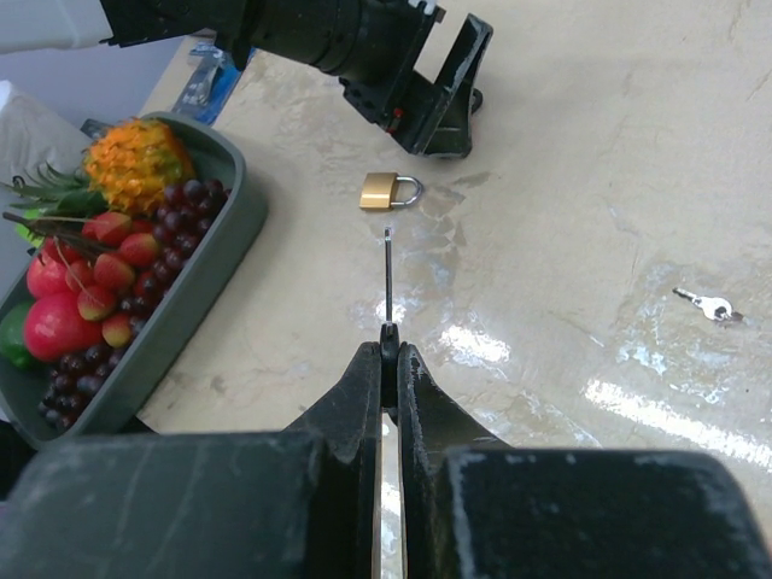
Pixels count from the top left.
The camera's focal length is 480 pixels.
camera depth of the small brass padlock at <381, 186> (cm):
43.4
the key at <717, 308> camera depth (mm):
299
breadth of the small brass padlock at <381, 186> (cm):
3.3
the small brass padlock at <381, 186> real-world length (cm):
5.6
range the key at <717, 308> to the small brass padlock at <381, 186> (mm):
278
